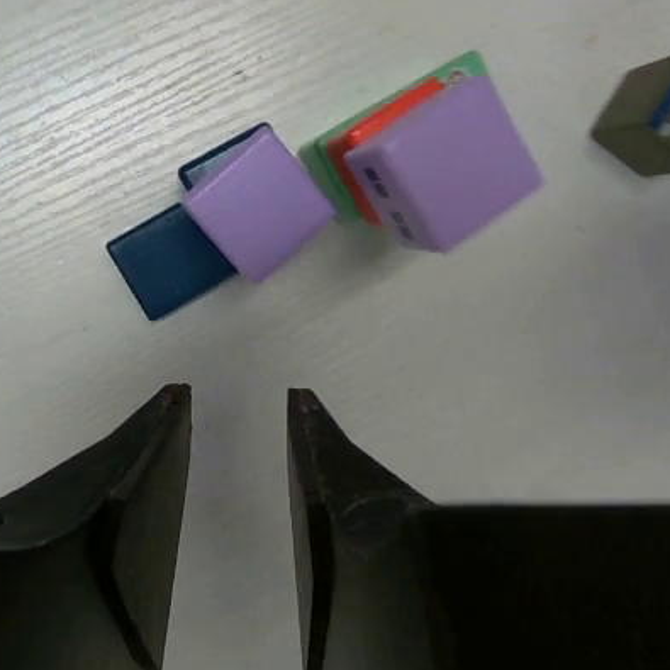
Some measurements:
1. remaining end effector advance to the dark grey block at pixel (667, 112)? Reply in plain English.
Along the tool axis, the dark grey block at pixel (667, 112) sits beyond the tool tip by 11.2 cm.
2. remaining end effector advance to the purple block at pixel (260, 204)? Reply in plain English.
Along the tool axis, the purple block at pixel (260, 204) sits beyond the tool tip by 5.3 cm.
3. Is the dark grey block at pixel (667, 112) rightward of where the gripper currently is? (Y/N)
Y
